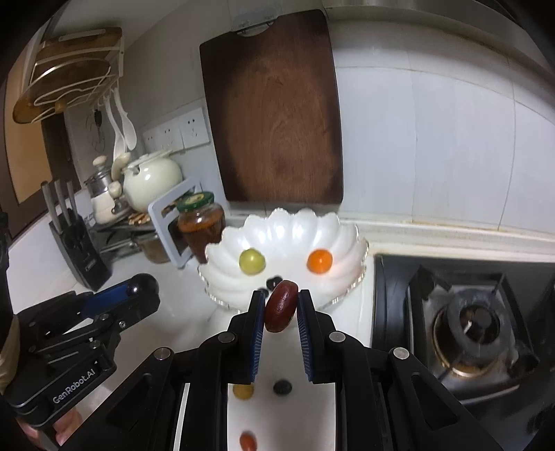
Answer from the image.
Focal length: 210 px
Answer down or up: on screen, which way is the brown date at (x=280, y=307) from the white scalloped bowl at (x=286, y=238)?
Options: up | down
down
Is the gripper opening of 0.03 m wide enough to fit around the green fruit at (x=251, y=260)?
Options: No | Yes
No
If someone dragged the brown date to the green fruit at (x=251, y=260), would that drag bring the object closer to the camera or farther from it?
Options: farther | closer
farther
